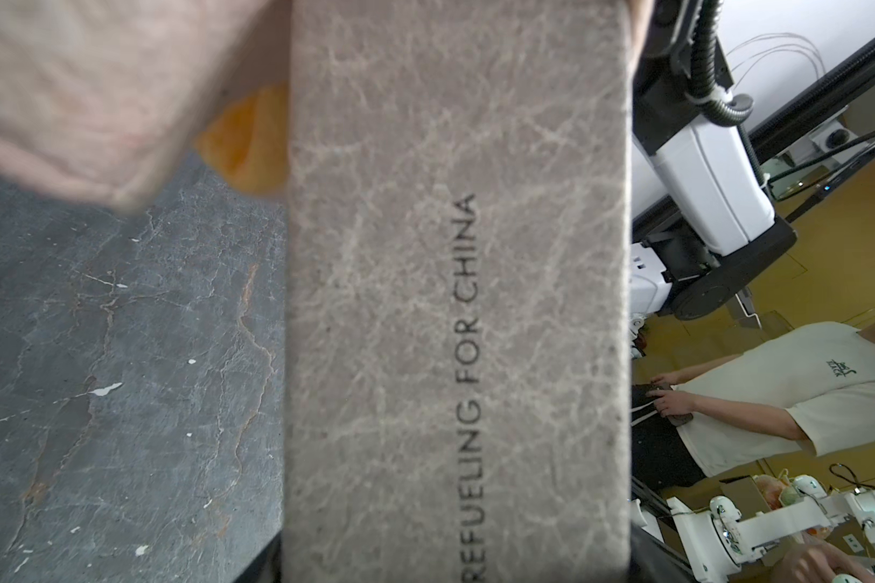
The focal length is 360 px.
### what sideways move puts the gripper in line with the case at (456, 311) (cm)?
Maybe 0.1 cm to the left.

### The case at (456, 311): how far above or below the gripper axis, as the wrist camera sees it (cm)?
Roughly 5.7 cm up.

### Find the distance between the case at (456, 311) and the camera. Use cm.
I'd say 6.6 cm.

